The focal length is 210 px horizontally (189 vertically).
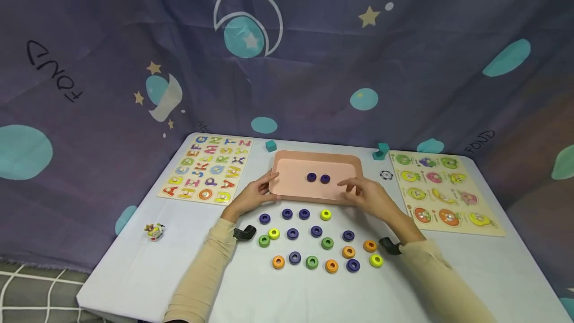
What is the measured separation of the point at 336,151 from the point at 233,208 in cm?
42.3

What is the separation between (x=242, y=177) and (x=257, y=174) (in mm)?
49

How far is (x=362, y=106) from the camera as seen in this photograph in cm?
60.2

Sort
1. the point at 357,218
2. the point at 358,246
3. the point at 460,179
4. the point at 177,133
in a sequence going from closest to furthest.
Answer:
the point at 358,246 < the point at 357,218 < the point at 460,179 < the point at 177,133

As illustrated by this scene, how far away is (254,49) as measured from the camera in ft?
1.684

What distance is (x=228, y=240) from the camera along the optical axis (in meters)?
0.473

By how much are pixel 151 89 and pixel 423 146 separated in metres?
0.869

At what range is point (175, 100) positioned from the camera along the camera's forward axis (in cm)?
66.3

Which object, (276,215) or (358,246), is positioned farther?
(276,215)

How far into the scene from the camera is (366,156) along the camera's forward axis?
71.2 cm

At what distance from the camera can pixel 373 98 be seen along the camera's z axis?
57.9 centimetres

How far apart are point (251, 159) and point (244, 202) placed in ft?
0.690

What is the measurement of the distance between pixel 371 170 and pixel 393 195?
4.11 inches

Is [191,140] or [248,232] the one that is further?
[191,140]

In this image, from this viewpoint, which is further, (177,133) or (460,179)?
(177,133)

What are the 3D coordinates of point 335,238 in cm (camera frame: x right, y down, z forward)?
(13.6, 21.1, 51.9)

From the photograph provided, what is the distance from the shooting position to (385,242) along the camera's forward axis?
465mm

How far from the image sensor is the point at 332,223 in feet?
1.803

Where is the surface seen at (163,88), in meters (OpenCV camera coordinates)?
(-0.346, -0.241, 0.622)

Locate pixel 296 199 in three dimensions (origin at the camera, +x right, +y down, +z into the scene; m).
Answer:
(0.047, 0.123, 0.606)

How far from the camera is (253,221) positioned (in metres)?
0.560

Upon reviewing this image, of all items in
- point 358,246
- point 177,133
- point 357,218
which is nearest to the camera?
point 358,246

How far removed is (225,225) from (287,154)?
13.08 inches
